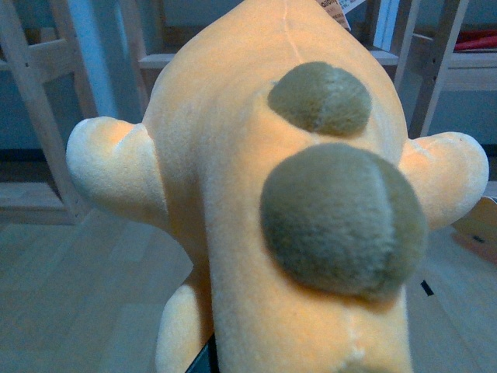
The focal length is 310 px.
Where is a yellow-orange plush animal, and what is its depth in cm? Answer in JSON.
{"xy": [234, 202], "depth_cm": 5.9}
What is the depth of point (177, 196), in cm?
10.8
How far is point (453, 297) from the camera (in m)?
0.722
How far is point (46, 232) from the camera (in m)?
0.951
